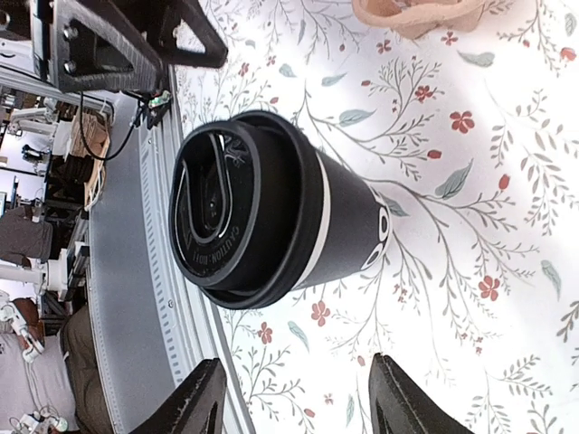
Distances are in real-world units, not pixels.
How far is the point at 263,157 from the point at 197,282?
0.185 feet

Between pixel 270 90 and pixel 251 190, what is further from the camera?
pixel 270 90

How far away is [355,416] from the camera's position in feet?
0.620

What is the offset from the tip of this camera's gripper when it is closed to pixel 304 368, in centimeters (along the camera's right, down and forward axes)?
(0.9, 7.0, 13.1)

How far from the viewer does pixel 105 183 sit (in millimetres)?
649

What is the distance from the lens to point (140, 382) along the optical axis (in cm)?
41.8

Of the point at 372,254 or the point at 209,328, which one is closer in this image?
the point at 372,254

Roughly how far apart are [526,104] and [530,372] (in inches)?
6.28

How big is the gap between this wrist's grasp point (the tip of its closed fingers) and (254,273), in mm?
38

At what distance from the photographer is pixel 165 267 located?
1.266ft

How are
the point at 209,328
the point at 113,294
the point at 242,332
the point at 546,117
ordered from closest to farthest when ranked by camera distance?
the point at 546,117
the point at 242,332
the point at 209,328
the point at 113,294

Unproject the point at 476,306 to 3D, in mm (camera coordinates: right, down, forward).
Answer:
(109, 54, 153)

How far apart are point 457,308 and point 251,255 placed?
0.133m

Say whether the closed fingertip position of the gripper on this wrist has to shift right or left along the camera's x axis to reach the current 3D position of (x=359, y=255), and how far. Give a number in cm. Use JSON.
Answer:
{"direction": "right", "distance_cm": 3.5}

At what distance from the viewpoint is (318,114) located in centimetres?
25.0

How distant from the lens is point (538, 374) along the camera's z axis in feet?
0.391

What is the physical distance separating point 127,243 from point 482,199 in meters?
0.529

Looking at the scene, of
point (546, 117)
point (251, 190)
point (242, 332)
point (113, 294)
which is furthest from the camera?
point (113, 294)

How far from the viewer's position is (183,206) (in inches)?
5.35

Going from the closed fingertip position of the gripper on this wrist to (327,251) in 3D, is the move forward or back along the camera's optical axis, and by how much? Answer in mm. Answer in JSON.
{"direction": "forward", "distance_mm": 28}

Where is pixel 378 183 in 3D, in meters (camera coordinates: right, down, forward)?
(0.061, -0.021, 0.207)

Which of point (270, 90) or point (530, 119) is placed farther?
point (270, 90)

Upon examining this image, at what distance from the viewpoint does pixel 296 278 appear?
114 millimetres

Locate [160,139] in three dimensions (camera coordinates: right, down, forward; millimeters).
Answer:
(-207, -120, 453)

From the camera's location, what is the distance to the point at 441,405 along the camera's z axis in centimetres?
15.3

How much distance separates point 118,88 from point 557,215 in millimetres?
250

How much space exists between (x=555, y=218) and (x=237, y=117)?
0.180m
